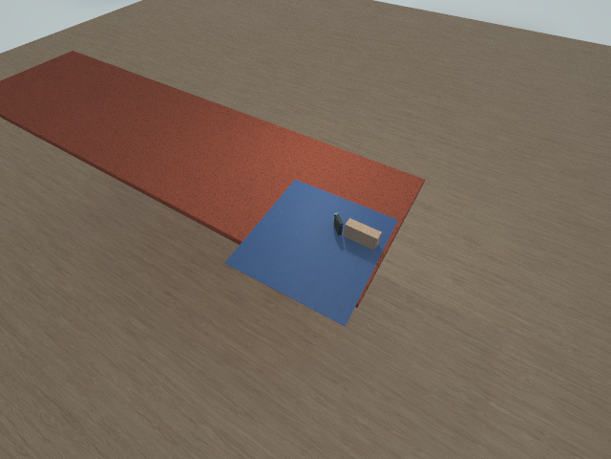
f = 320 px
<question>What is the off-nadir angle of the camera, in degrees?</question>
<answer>38</answer>
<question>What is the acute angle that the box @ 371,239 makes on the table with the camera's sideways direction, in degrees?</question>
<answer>31</answer>
